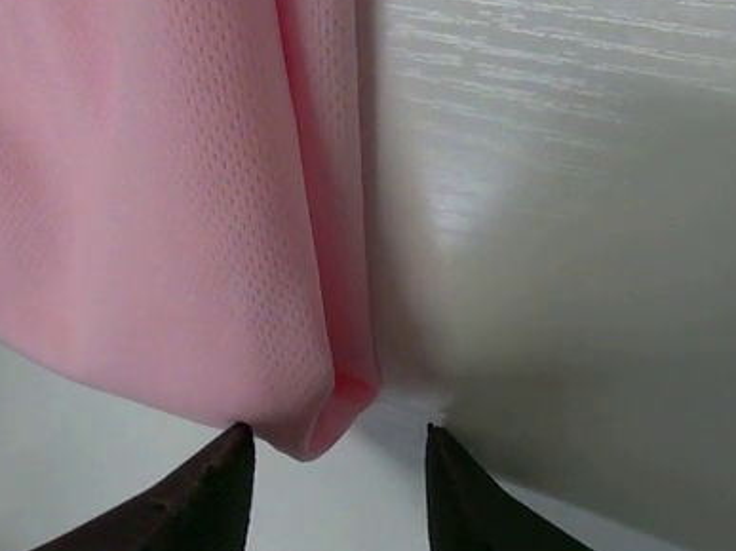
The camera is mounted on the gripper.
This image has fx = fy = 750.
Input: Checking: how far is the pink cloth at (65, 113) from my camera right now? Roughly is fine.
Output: 5 inches
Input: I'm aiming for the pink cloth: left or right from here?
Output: left
